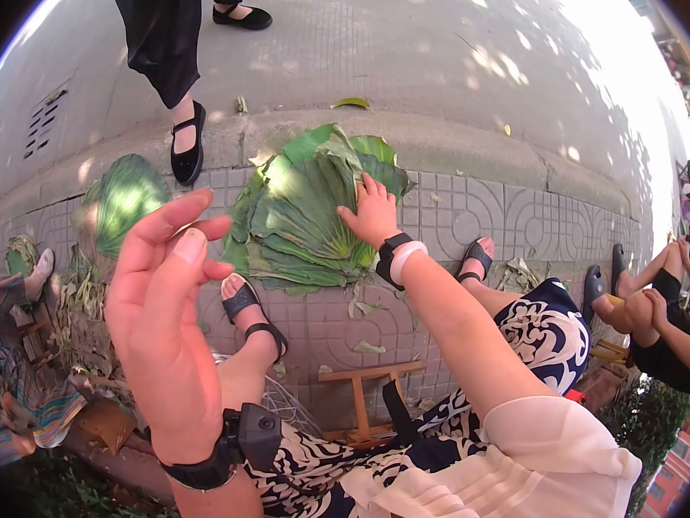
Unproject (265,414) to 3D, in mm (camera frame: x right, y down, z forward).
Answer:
(-55, 107, 154)

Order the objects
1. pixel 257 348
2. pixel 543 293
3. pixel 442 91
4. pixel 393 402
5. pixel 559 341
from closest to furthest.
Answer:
1. pixel 559 341
2. pixel 543 293
3. pixel 393 402
4. pixel 257 348
5. pixel 442 91

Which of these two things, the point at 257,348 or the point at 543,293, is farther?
the point at 257,348

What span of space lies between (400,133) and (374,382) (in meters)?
0.706

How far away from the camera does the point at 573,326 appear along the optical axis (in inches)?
9.23

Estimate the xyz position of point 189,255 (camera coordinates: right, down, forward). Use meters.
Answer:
(-0.076, -0.002, 0.114)

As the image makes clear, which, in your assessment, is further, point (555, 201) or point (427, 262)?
point (555, 201)

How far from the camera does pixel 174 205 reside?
129mm

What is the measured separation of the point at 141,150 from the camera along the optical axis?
1.774 ft

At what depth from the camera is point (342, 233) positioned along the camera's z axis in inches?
22.53

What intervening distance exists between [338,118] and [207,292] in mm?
580

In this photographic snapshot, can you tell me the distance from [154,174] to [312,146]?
1.468 ft

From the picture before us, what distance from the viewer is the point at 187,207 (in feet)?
0.439

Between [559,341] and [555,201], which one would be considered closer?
[559,341]

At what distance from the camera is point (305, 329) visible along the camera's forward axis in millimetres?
674

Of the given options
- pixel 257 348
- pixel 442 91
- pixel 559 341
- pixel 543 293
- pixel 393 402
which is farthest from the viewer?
pixel 442 91

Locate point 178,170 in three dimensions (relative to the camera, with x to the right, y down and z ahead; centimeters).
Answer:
(-40.6, -21.9, 52.8)

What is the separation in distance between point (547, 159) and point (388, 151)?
2.344ft

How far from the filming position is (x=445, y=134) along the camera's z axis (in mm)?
668

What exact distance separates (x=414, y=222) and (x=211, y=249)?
0.529 m

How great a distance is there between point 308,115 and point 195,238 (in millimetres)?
653

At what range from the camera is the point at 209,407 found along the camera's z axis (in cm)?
12.4

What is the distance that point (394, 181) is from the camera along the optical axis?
1.790 feet
